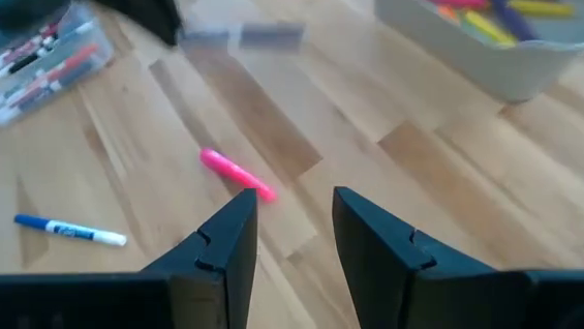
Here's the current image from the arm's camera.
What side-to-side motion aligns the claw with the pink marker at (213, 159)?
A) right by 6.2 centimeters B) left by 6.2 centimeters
B)
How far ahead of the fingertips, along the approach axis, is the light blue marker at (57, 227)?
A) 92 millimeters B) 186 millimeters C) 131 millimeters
B)
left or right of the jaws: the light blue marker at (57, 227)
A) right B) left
B)
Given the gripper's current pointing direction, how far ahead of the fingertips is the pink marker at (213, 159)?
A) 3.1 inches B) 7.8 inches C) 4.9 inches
B)
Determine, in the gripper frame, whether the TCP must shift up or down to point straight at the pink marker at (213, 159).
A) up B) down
B)
